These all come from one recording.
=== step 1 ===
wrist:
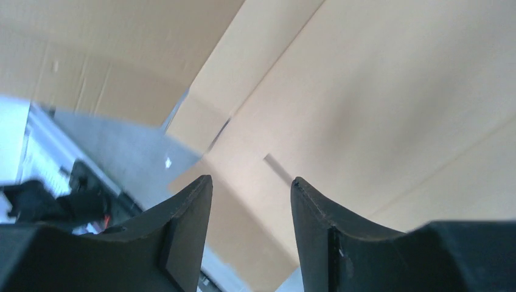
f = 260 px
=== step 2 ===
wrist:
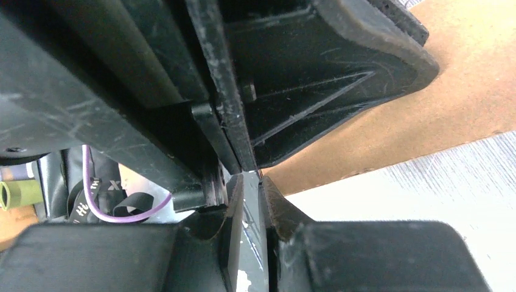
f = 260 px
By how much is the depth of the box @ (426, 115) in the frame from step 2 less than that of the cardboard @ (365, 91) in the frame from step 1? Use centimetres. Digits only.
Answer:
14.9
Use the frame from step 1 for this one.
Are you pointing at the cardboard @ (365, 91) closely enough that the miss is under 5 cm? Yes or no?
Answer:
no
